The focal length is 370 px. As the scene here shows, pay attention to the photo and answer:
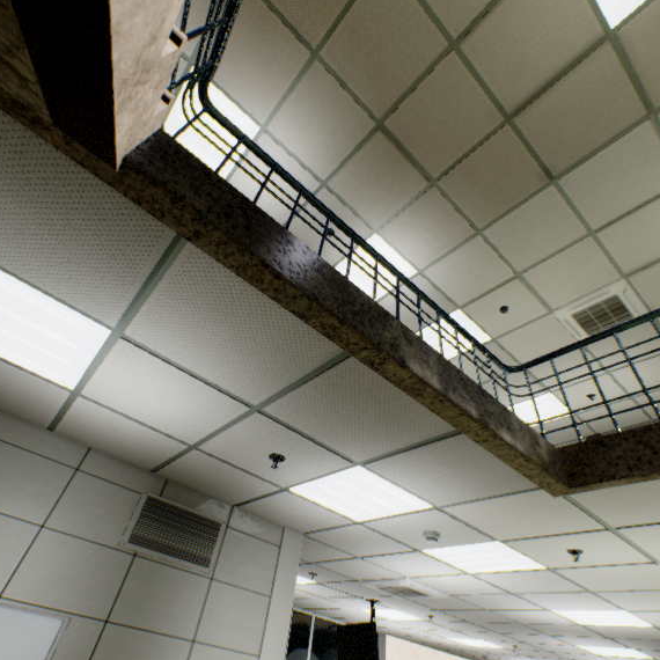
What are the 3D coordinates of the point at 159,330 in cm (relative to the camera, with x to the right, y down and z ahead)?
(-97, 0, 207)

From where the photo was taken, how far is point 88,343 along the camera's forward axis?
2.25 meters

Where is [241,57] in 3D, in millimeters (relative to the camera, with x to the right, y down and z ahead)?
(-983, -2998, 4041)

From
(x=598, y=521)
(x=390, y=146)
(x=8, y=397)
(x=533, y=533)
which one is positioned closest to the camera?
(x=8, y=397)

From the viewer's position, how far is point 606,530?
327cm

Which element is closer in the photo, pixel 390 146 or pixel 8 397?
pixel 8 397

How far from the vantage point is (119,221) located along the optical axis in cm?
157

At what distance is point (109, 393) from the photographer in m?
2.66

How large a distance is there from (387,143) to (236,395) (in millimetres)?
3637

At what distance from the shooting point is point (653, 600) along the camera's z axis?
15.0 feet

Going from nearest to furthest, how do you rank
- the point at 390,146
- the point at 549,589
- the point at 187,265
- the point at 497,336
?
the point at 187,265
the point at 390,146
the point at 549,589
the point at 497,336

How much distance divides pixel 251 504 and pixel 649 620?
5.77 metres

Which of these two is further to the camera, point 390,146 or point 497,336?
point 497,336

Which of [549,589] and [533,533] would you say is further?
[549,589]

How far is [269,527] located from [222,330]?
330 cm

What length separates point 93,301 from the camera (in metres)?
1.96

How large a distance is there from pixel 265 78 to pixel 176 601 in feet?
17.9

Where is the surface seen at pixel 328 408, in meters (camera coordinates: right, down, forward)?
(-0.02, 0.51, 2.43)

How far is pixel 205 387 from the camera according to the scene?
8.00 ft

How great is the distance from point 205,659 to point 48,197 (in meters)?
4.01

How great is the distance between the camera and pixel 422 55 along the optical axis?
387 centimetres

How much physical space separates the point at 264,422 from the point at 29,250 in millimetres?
1713

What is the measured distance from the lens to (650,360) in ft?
21.5
